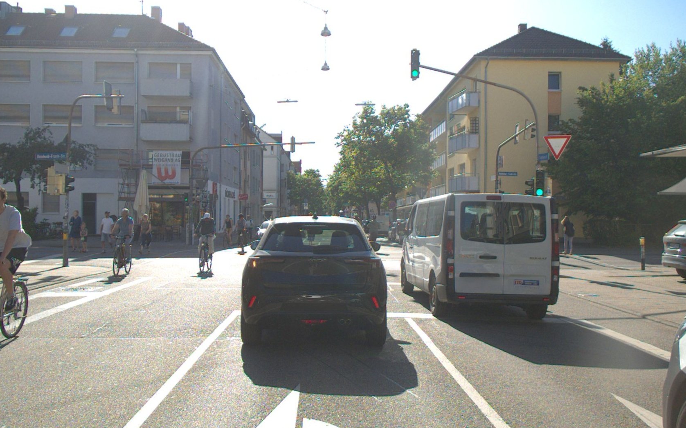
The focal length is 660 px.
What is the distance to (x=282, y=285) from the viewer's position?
7384 mm

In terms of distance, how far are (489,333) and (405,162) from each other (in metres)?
42.8

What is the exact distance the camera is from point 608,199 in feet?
125

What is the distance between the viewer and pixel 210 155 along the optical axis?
44874 mm

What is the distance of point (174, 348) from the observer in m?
7.67

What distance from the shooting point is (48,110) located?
44481 mm

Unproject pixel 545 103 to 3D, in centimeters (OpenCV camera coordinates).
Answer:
(1386, -720, 4532)

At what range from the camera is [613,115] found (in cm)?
3793

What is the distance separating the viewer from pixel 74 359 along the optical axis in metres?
7.15

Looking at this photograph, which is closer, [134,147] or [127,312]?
[127,312]

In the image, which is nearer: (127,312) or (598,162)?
(127,312)

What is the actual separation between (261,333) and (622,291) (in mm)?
10185

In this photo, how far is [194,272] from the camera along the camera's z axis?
18869mm

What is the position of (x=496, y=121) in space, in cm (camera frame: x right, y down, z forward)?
(1049, -607, 4523)

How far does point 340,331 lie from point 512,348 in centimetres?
221

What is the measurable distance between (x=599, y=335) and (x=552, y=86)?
138ft

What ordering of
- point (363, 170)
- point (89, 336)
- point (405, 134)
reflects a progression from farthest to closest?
point (363, 170) → point (405, 134) → point (89, 336)

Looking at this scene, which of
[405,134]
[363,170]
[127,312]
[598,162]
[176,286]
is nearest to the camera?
[127,312]

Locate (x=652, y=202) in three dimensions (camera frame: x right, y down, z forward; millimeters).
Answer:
(17611, -643, 37749)

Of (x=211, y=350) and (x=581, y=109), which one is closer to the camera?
(x=211, y=350)

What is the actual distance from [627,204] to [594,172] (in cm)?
311

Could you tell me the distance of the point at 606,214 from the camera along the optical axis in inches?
1654

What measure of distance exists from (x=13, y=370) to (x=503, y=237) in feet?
22.3
